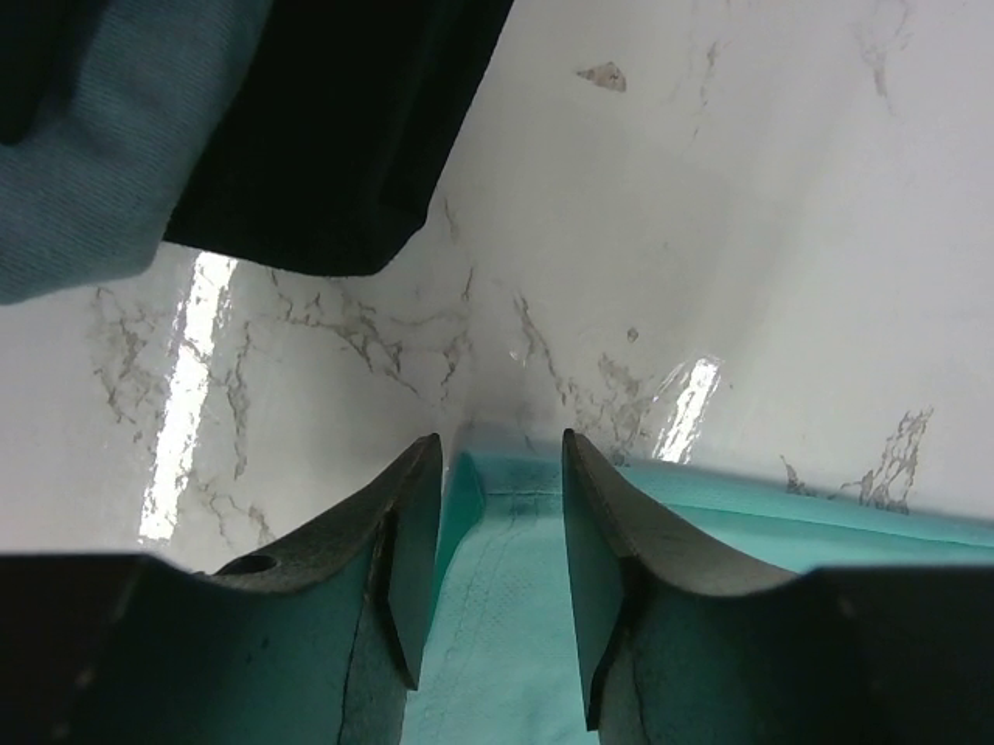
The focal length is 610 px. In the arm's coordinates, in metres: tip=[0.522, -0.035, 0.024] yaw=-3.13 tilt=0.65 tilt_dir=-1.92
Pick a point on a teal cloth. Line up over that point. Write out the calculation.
Teal cloth: at (499, 674)
Spot straight below the gripper: (489, 439)
Offset right in the image ≈ 0.002 m
Offset up in the image ≈ -0.075 m
Image right, in the arm's axes = (cos(yaw), sin(yaw)) = (cos(-3.13), sin(-3.13)) = (-1.000, -0.012)
Image up, in the arm's axes = (-sin(yaw), cos(yaw)) = (0.012, -1.000)
Move = offset right * image right + offset up * image up = 0.002 * (-1.000, -0.012) + (-0.075) * (0.012, -1.000) = (-0.003, 0.075) m
Goal = tip + move = (0.522, -0.035) + (-0.003, 0.075) = (0.519, 0.040) m
Length of the move = sqrt((-0.003)^2 + 0.075^2) = 0.075 m
Already lined up (within 0.02 m)? 0.075 >= 0.02, so no
